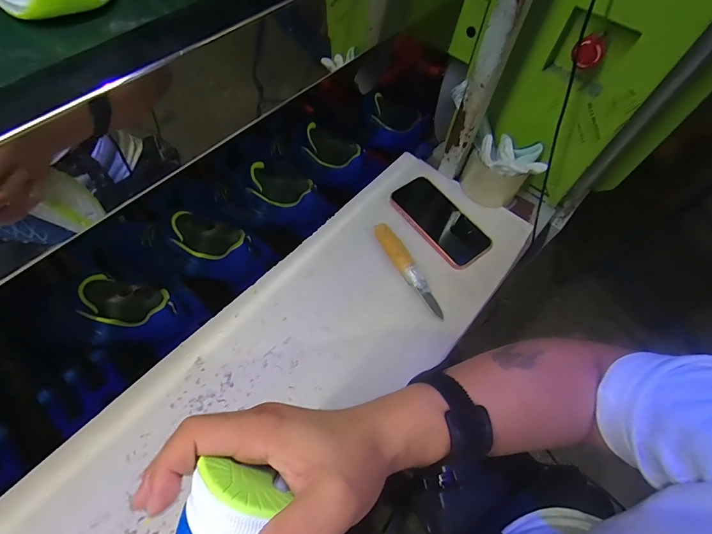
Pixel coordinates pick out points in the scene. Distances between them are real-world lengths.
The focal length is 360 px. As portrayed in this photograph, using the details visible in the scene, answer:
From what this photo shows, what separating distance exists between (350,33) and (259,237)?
0.413 metres

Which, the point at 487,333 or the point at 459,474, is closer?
the point at 459,474

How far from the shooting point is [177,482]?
7.57 inches

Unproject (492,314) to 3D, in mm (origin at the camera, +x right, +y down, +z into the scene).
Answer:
(533, 186, 1398)

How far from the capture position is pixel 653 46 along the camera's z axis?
36.0 centimetres

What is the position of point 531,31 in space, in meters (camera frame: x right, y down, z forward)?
(0.235, -0.316, 0.480)

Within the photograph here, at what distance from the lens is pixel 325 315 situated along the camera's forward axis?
1.626ft

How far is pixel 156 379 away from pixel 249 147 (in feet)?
1.373

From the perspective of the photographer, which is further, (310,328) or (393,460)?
(310,328)

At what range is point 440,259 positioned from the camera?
54.3 centimetres

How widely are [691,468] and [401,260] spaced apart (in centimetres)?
34.7

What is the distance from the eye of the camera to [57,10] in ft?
0.861

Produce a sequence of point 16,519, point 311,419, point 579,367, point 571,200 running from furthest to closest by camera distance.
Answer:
point 571,200
point 16,519
point 579,367
point 311,419

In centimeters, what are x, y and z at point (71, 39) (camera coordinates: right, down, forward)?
(-21.3, -17.1, 26.8)

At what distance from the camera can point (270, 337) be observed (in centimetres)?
46.8

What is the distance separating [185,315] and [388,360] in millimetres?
321

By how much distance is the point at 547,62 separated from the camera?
503mm

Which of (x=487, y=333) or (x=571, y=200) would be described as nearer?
(x=571, y=200)

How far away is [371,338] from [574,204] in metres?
0.479

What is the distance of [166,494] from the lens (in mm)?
188

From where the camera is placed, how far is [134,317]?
475 mm

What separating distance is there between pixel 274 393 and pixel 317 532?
28.2cm

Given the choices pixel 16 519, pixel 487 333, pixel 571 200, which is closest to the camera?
pixel 16 519
